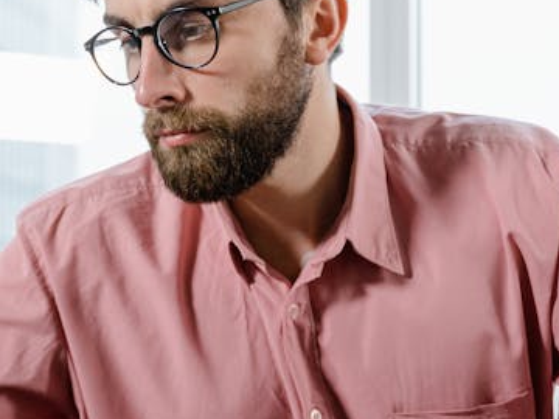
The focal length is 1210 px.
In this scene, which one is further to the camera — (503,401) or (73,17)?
(73,17)

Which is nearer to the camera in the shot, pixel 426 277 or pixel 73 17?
pixel 426 277

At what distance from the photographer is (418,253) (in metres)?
1.29

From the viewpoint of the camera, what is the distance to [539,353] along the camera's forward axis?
1.29m

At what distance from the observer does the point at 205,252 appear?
4.39 ft

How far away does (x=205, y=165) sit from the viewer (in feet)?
4.28

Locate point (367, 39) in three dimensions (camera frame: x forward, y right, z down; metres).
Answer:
(2.08, 0.15, -0.29)

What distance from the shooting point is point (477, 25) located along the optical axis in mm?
2066

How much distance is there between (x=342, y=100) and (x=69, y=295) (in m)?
0.42

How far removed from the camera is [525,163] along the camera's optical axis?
131 cm

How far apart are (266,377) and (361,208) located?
20 centimetres

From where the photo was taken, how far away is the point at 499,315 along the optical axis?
1.27 metres

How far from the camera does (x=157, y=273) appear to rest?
1323 millimetres

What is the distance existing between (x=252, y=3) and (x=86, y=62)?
972mm

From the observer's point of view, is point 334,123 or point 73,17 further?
point 73,17

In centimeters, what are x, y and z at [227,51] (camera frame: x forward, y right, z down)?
(136, -6, -18)

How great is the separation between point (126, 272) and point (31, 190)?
1.05 metres

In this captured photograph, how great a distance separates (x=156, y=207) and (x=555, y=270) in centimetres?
45

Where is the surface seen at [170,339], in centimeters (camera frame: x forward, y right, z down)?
(130, -12, 14)

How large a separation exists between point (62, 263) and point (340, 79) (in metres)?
0.89

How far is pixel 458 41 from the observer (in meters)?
2.08
